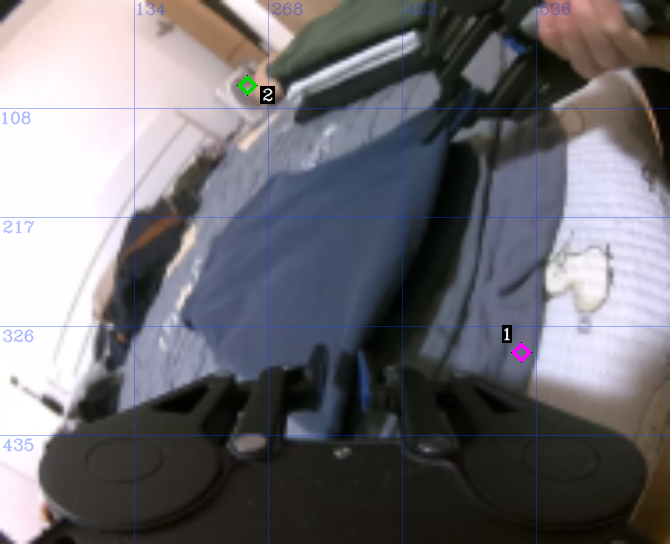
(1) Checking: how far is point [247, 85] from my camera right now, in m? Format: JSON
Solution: {"value_m": 1.633}
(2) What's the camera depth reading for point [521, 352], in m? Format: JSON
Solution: {"value_m": 0.137}
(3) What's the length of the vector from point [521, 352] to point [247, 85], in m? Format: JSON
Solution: {"value_m": 2.055}
